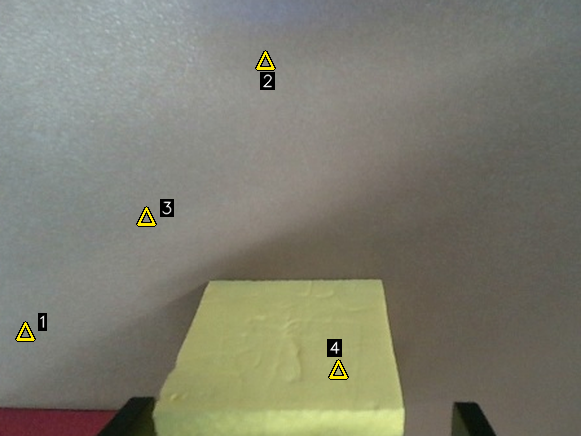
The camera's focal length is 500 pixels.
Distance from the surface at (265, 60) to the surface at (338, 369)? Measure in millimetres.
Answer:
91
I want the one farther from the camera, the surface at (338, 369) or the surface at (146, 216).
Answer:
surface at (146, 216)
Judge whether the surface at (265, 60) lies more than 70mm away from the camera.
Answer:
yes
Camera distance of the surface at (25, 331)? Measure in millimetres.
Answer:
190
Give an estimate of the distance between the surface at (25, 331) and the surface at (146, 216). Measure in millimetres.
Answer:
68
